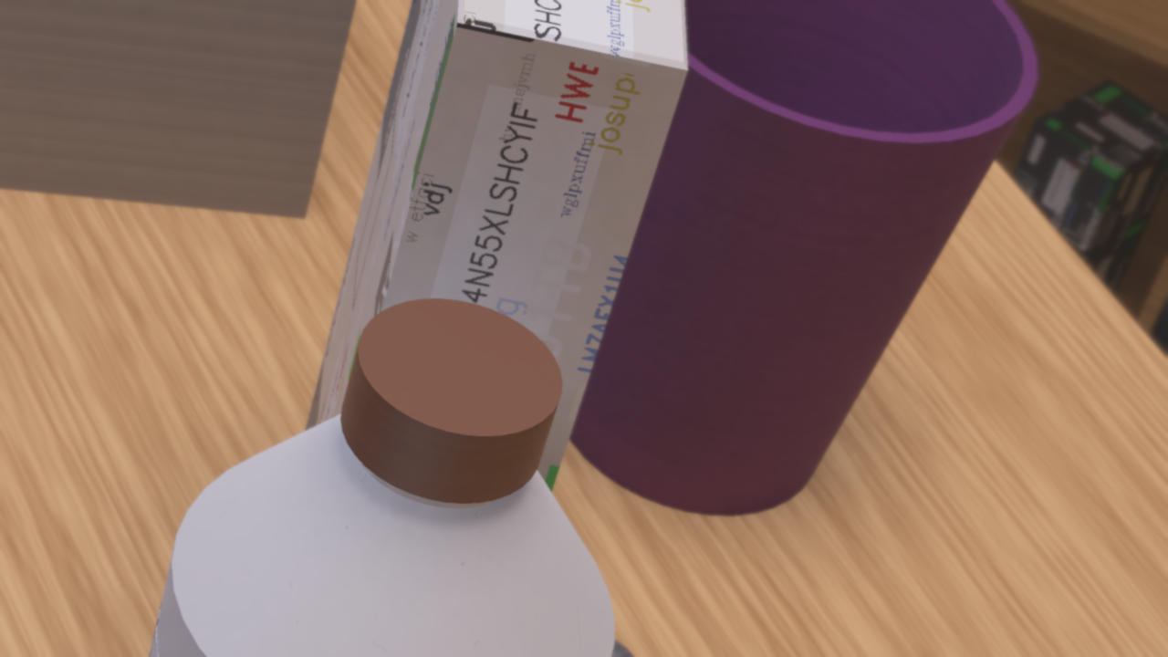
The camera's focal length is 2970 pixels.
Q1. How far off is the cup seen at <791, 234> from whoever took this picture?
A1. roughly 23.0 inches

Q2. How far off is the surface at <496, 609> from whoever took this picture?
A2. roughly 16.9 inches

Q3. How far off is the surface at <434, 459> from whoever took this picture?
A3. roughly 16.4 inches

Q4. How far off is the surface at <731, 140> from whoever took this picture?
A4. roughly 22.6 inches

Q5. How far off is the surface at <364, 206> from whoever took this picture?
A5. roughly 21.9 inches

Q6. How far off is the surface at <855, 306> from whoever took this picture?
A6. roughly 23.8 inches

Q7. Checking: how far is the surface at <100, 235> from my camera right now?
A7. roughly 26.3 inches

